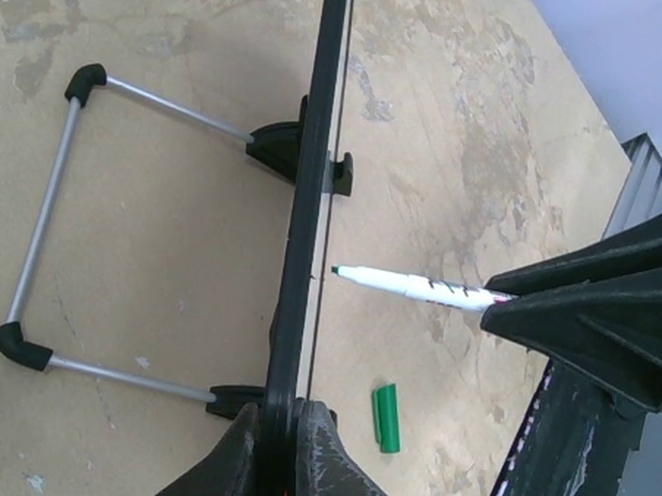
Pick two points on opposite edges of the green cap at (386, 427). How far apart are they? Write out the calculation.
Actual size ~ 3.9 cm
Endpoints: (383, 387), (388, 453)
Apparent size = sqrt((388 - 383)**2 + (453 - 387)**2) = 66 px
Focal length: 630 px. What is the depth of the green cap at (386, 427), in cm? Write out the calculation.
Distance = focal length * actual size / apparent size = 630 * 3.9 / 66 = 37.2 cm
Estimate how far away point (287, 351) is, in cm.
11.8
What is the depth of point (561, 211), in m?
0.601
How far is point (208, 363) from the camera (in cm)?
32.1
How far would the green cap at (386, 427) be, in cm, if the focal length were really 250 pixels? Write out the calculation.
Distance = focal length * actual size / apparent size = 250 * 3.9 / 66 = 14.8 cm
